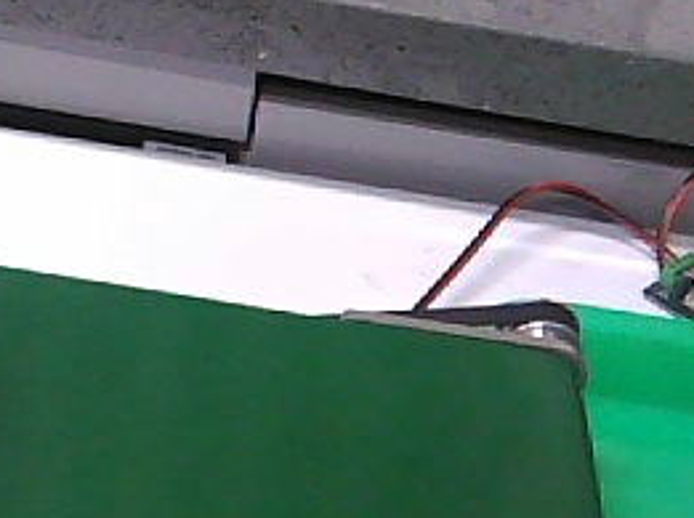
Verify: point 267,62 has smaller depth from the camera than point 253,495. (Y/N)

N

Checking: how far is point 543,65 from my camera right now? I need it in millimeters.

About 546mm from the camera.

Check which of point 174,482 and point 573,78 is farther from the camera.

The farther one is point 573,78.

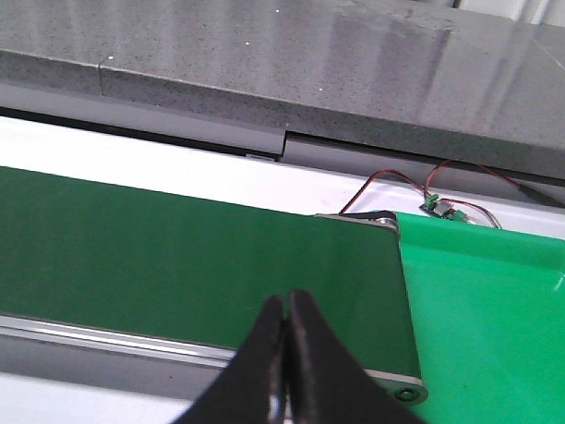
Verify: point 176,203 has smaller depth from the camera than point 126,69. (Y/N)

Y

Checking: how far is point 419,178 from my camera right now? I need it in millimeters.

About 591mm from the camera.

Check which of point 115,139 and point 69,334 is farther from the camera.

The farther one is point 115,139.

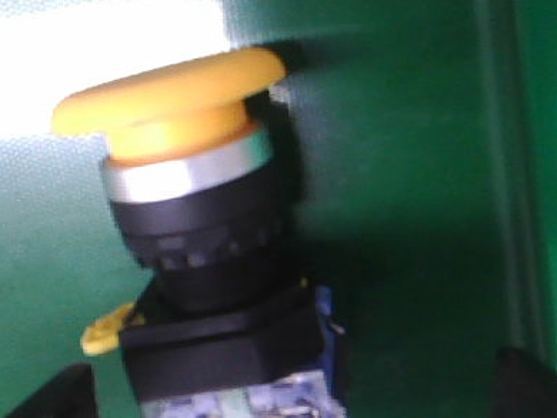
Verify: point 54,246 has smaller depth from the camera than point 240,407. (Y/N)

N

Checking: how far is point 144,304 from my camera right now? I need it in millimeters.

About 127mm from the camera.

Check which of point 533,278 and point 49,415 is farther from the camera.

The farther one is point 533,278.

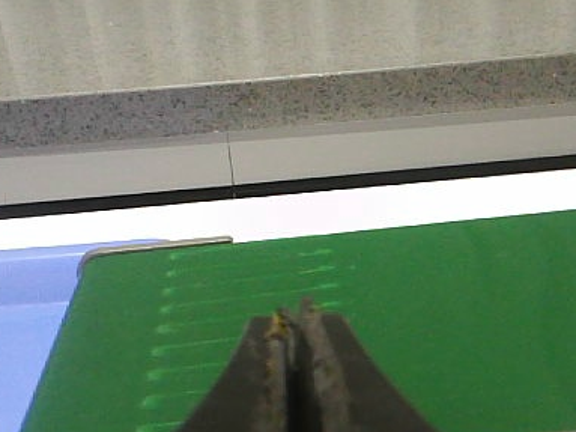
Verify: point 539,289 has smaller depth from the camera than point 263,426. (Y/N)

N

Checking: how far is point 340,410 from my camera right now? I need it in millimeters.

About 86mm from the camera.

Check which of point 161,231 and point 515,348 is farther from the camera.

The farther one is point 161,231.

